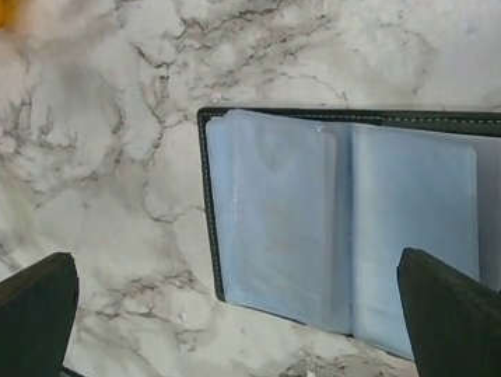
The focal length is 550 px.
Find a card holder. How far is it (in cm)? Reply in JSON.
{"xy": [302, 173], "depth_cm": 23.3}
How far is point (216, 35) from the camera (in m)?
0.258
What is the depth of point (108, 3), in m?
0.302
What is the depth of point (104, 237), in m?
0.370
